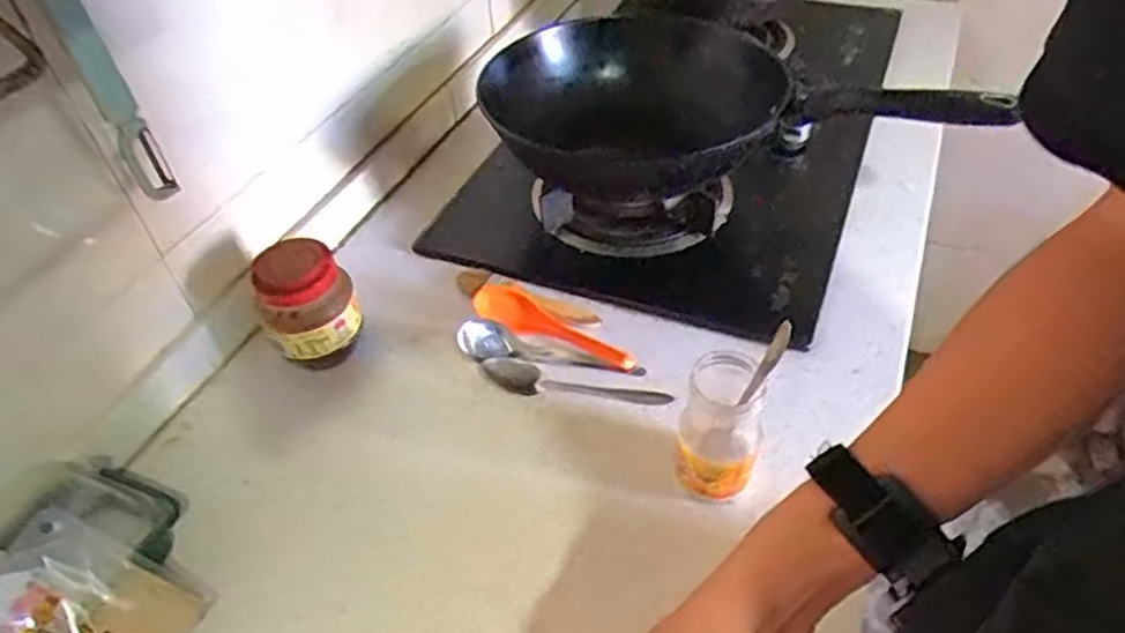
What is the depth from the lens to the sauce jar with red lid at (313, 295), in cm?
68.4
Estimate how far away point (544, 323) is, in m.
0.688
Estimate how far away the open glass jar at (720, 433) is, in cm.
55.7
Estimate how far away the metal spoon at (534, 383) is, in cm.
66.6
